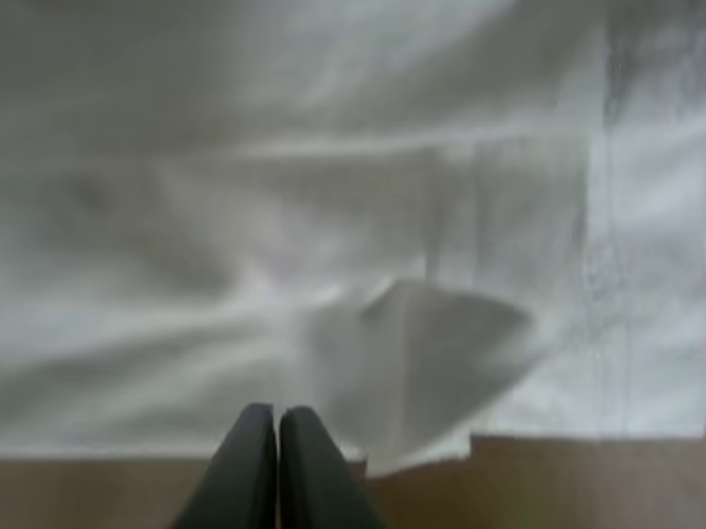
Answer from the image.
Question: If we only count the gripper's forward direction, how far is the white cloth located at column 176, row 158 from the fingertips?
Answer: about 2.5 cm

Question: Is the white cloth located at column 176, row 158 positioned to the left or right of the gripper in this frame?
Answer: left

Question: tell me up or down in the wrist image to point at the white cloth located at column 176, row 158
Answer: up

